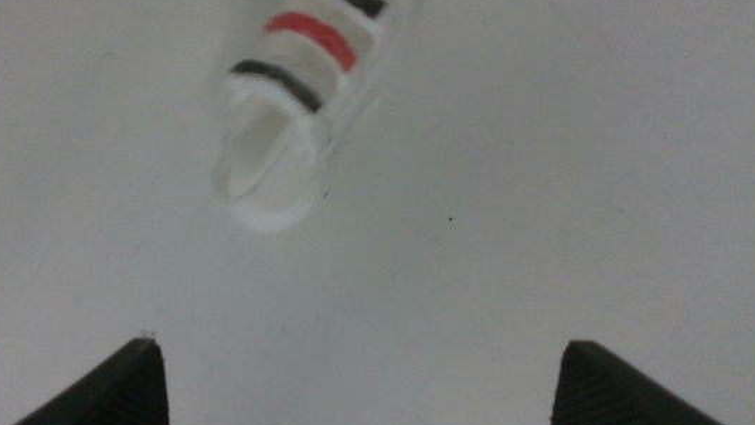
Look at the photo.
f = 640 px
To point right at the shoe at (292, 97), the image-frame shift for the gripper is up.
Laterally, the shoe at (292, 97) lies away from the gripper tips by 1.7 cm left.
